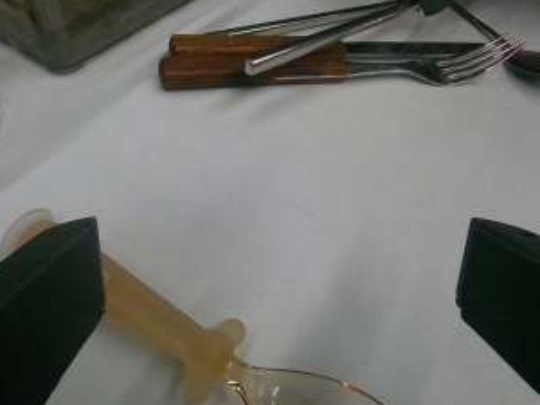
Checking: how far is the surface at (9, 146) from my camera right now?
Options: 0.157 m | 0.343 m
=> 0.157 m
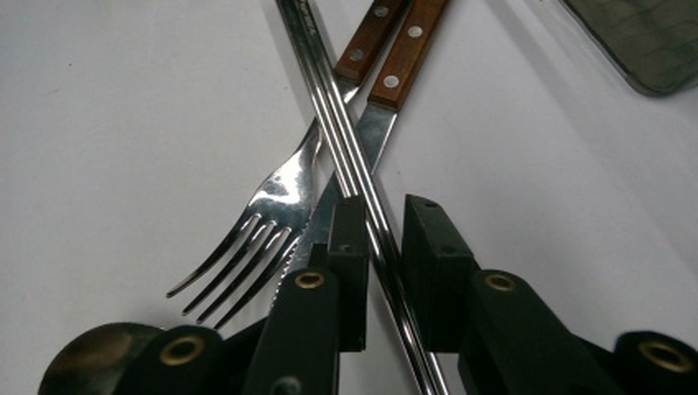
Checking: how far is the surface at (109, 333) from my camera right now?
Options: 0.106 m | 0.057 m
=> 0.106 m
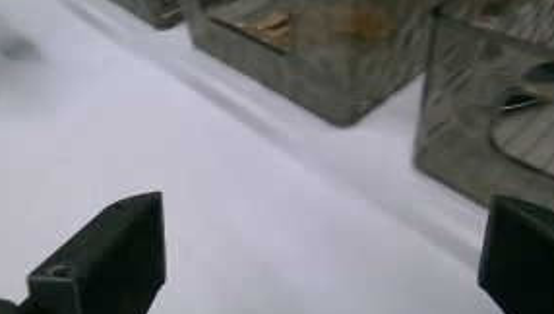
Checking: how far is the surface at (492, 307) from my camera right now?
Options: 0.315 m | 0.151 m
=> 0.151 m
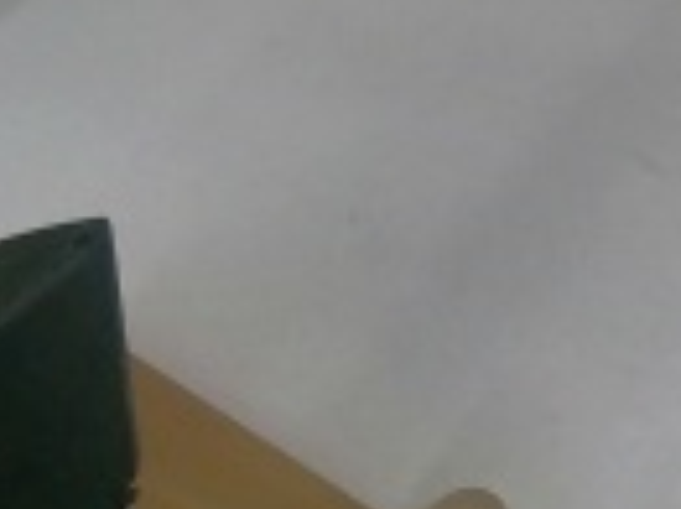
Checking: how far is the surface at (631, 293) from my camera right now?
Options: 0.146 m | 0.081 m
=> 0.146 m
